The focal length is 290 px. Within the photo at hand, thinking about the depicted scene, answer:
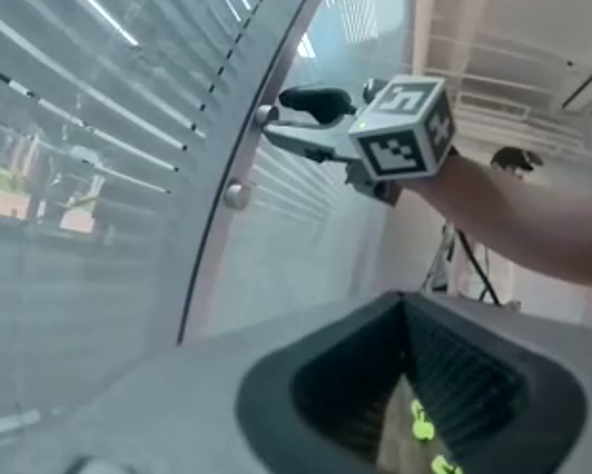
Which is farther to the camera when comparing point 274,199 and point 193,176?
point 274,199

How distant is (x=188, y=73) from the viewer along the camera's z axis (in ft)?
0.81

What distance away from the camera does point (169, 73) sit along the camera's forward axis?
23.2cm

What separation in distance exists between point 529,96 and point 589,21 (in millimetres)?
1316

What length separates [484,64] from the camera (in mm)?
2347

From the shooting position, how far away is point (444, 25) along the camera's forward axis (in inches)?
83.40

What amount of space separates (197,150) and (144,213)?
8.1 cm

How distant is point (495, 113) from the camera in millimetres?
2635

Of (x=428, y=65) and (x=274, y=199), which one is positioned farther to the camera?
(x=428, y=65)

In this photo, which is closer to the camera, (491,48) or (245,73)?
(245,73)

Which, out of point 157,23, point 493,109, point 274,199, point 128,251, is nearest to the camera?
point 157,23

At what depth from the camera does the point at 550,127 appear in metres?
2.43

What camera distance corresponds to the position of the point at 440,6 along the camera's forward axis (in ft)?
6.29

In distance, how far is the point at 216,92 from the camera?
28.5 cm

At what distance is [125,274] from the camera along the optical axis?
0.879 ft

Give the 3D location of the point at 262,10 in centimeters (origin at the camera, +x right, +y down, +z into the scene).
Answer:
(-5.6, -25.9, 28.1)

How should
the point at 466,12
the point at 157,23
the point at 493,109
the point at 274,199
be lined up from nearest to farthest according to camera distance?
the point at 157,23 → the point at 274,199 → the point at 466,12 → the point at 493,109

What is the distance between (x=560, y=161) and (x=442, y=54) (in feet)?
7.36

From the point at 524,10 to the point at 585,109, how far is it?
161.7cm

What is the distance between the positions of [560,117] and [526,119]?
525mm

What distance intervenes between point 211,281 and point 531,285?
11.984 ft

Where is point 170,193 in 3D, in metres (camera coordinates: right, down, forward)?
(-0.123, -0.037, 0.286)

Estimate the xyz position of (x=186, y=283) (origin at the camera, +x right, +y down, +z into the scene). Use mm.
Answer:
(-118, 52, 326)
